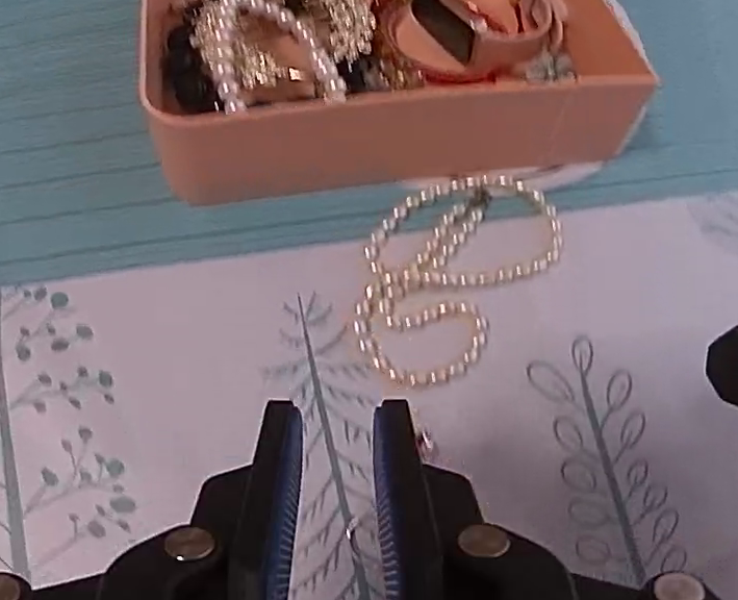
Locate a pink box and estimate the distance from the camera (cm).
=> (409,146), 21 cm
